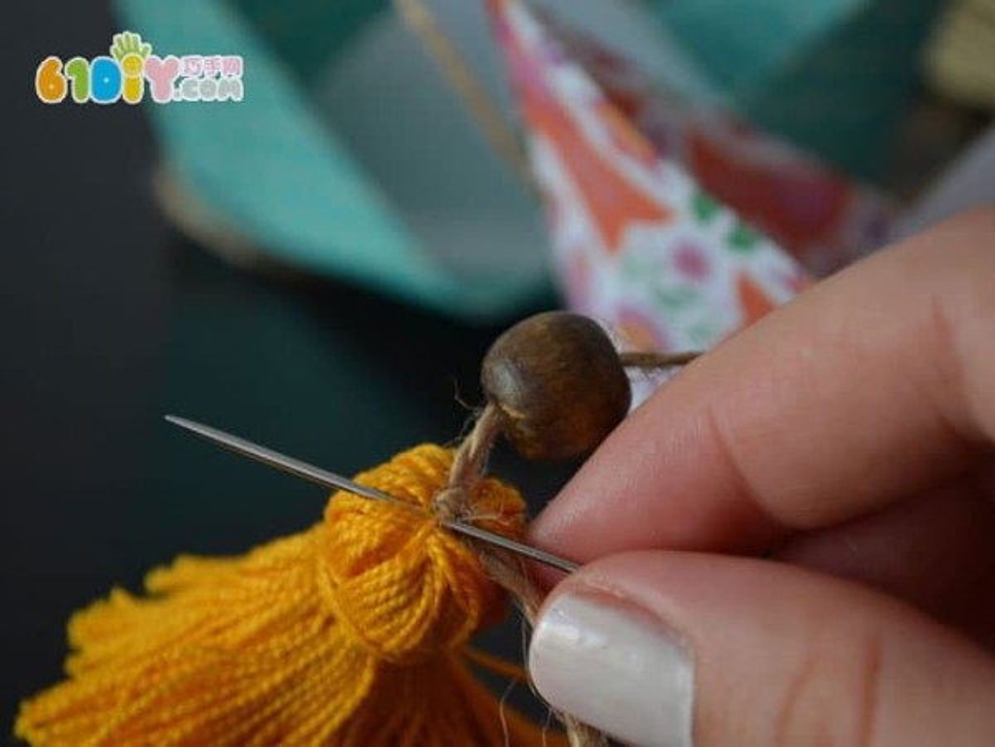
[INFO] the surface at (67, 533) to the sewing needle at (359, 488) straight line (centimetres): 8.8
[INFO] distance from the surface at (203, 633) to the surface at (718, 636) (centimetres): 4.7
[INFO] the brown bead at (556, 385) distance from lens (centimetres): 16.8
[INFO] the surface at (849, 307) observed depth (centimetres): 17.1
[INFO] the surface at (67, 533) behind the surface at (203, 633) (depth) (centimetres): 6.5
